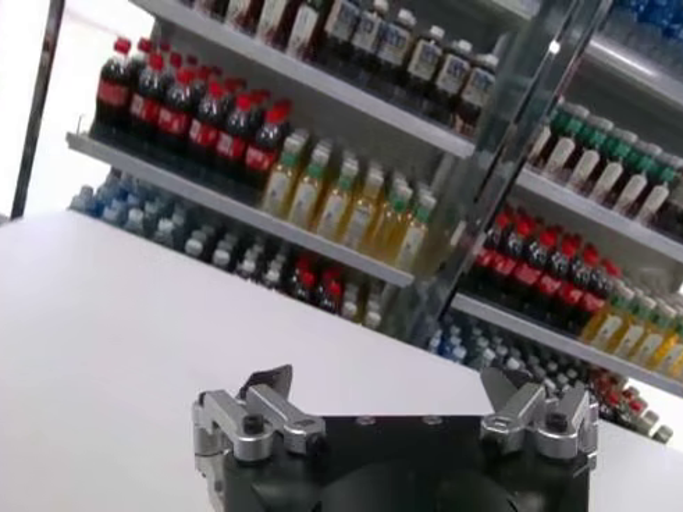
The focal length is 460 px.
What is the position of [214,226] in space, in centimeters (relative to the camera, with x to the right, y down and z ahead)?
(-36.4, -8.6, 134.6)

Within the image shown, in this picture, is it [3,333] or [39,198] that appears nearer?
[3,333]

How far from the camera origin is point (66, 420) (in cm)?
33.7

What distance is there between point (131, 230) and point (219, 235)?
0.229 metres

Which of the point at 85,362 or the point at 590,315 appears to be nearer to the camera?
the point at 85,362

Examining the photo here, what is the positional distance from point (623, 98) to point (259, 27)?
1.065 meters

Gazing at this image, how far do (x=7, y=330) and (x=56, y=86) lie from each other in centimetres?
147.0

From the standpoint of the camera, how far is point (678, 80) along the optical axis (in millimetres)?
1121

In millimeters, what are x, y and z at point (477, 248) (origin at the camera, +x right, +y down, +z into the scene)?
(321, -18, 1065)

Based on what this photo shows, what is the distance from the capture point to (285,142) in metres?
1.112

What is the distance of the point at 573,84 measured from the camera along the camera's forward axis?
134.9cm

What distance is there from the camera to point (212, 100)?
3.574 feet

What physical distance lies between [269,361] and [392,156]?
1.042 meters

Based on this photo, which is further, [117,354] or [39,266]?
[39,266]

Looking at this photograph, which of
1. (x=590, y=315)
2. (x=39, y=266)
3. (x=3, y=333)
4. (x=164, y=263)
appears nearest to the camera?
(x=3, y=333)

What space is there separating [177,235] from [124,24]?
769mm

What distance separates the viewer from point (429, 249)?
45.64 inches

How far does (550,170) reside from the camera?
45.44 inches

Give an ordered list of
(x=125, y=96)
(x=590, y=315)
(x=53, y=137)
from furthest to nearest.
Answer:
(x=53, y=137), (x=590, y=315), (x=125, y=96)

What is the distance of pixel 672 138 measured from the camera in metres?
1.404

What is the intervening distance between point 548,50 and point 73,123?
150.5cm

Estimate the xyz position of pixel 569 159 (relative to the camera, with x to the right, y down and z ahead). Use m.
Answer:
(0.589, -0.249, 1.159)

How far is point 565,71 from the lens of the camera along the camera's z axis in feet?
3.090
